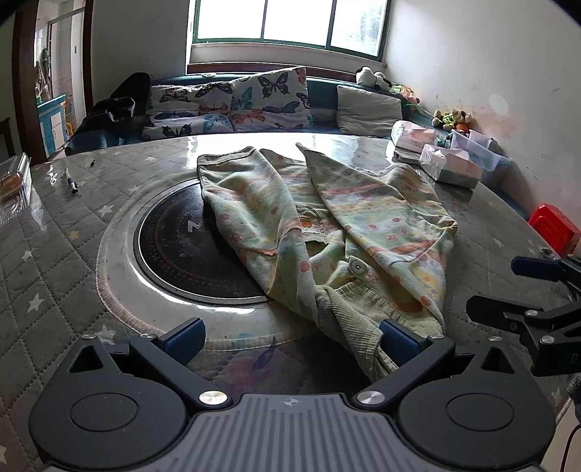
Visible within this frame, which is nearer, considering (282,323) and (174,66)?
(282,323)

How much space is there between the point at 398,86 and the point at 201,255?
264.4 centimetres

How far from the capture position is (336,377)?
0.176 metres

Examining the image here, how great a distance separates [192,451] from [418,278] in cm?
23.7

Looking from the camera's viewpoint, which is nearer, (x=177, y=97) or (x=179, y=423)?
(x=179, y=423)

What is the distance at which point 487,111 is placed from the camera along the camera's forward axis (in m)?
1.408

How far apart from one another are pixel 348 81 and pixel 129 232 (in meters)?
2.411

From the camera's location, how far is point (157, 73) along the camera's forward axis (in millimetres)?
1453

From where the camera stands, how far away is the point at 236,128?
1593mm

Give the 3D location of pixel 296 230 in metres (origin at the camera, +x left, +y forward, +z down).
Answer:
(-0.003, 0.226, -0.021)

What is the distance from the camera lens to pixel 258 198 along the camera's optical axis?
1.006 ft

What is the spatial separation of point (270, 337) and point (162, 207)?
0.225 m

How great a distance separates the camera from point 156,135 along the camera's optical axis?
4.541ft

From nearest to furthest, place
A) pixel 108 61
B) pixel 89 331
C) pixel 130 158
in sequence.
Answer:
pixel 89 331
pixel 130 158
pixel 108 61

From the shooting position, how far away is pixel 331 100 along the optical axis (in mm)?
1845

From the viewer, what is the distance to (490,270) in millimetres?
286

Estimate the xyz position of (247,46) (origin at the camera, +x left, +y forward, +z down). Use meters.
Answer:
(0.430, 1.947, -1.961)

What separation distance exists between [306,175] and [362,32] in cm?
300.6

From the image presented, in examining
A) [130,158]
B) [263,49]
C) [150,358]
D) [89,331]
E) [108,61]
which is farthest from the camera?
[263,49]

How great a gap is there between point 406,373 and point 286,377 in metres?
0.120

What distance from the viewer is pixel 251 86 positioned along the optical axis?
1.568 metres

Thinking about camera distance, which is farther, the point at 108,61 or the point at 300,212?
the point at 108,61

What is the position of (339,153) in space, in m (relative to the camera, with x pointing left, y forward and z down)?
(-0.094, 0.513, -0.207)
